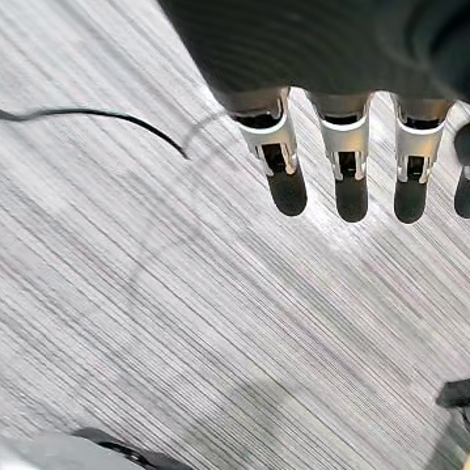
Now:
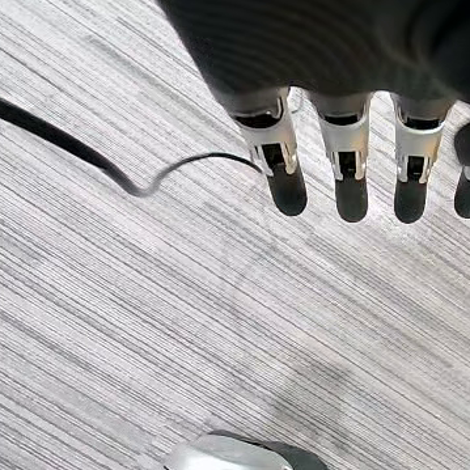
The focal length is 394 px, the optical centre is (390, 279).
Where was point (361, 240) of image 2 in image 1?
[301, 245]
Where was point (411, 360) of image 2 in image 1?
[333, 380]
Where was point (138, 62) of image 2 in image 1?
[87, 11]
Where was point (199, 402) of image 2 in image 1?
[71, 393]
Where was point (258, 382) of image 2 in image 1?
[150, 381]
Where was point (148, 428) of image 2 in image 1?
[0, 415]
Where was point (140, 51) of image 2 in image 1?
[92, 1]
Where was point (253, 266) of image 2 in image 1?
[170, 249]
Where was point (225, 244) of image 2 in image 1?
[143, 220]
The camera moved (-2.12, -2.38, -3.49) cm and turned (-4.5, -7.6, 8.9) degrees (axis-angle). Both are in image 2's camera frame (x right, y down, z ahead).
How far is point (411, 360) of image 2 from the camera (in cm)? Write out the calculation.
Same point in image 1: (333, 380)
Lens distortion: small
Corrected for the turn = (333, 380) rotated by (4.5, 7.6, -8.9) degrees = (399, 350)
Parallax in x = 399 - 411 = -12 px
Pixels from centre = 399 - 390 = 9 px
Depth = (focal length * move right - pixels from centre * move ahead) / parallax = (394 * (-2.12) - 9 * (-3.49)) / (-12) = (-835.28 - (-31.41)) / (-12) = -803.87 / (-12) = 67.0 cm
